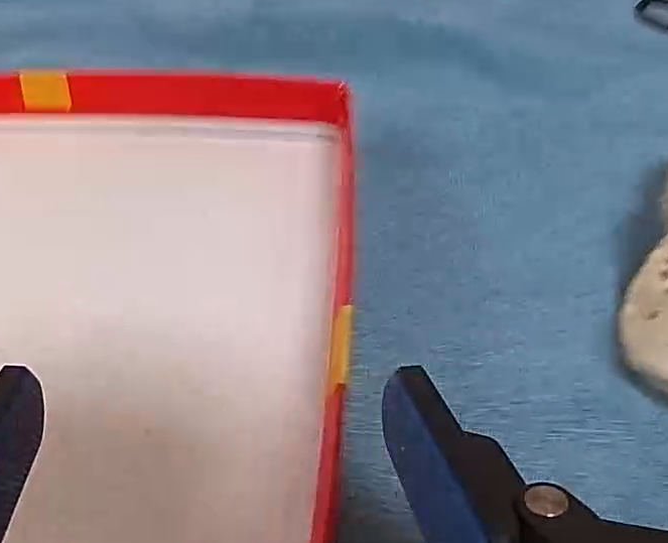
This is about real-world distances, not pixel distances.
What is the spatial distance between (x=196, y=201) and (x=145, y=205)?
0.066 ft

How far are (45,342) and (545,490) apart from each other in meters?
0.163

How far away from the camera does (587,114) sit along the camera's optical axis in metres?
0.294

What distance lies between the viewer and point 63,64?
0.305 m

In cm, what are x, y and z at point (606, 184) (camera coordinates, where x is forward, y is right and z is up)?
(26.0, 12.5, 3.6)

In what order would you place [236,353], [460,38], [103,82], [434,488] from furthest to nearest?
[460,38] > [103,82] > [236,353] > [434,488]

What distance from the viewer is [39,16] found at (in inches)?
13.35

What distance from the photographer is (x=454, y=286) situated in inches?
8.80

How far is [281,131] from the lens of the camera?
26.1 cm

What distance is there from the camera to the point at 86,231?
220 mm

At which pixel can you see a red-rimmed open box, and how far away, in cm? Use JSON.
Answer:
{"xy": [180, 93], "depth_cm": 25.0}

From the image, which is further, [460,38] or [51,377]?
[460,38]

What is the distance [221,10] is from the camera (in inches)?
13.29

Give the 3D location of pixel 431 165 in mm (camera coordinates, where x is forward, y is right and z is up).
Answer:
(266, 43, 45)

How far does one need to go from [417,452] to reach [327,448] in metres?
0.056

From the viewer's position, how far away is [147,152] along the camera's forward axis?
25.1cm

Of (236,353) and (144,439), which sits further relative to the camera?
(236,353)

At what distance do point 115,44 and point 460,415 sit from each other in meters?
0.269
